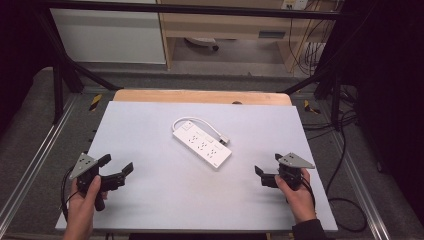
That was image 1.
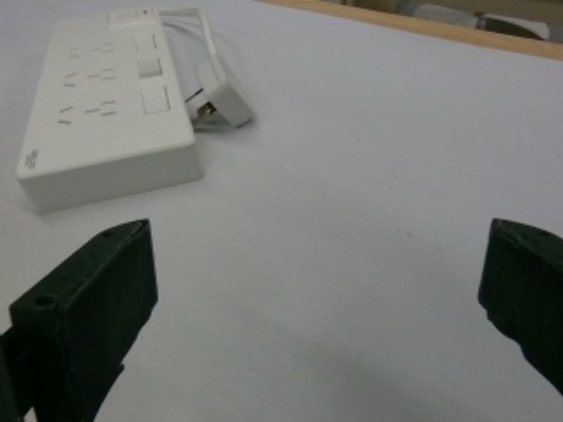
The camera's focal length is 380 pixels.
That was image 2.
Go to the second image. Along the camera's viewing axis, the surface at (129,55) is 10.4 inches out.
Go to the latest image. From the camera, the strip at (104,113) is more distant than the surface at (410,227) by 1.2 inches.
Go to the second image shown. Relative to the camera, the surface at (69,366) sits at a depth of 2.4 inches.
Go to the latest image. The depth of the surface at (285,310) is 6.0 inches.
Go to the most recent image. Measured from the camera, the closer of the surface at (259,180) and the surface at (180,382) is the surface at (180,382).
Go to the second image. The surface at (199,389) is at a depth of 5.2 inches.
